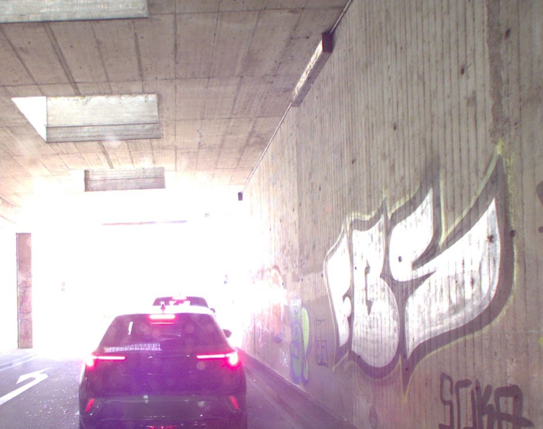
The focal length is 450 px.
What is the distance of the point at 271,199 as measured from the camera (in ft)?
32.6

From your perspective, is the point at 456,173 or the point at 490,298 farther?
the point at 456,173

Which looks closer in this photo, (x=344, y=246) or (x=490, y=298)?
(x=490, y=298)

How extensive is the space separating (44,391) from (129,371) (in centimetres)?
393

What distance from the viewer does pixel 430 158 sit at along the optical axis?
407 cm

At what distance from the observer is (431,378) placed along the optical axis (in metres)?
3.77

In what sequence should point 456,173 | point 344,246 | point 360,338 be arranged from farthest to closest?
point 344,246 → point 360,338 → point 456,173

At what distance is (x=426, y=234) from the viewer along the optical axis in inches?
159

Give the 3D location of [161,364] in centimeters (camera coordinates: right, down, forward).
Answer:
(-106, 141, 401)

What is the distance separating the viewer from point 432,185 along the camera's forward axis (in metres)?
4.01

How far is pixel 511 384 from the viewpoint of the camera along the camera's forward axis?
297 centimetres

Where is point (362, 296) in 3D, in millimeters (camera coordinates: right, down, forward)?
(948, 917, 5150)

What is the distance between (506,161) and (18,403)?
6768 millimetres

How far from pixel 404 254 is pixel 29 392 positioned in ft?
21.1

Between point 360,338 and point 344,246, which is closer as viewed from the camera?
point 360,338

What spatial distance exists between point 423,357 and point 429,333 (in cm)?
23

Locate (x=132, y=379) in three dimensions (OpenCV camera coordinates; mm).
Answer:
(-1345, 1561, 3974)

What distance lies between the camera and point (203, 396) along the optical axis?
4156mm

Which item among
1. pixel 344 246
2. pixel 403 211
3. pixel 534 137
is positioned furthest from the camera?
pixel 344 246

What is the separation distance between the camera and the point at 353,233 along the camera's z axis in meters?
5.49

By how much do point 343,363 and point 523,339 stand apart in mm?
2928

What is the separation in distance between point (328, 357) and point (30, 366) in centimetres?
797

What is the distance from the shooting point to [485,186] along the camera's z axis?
11.1ft
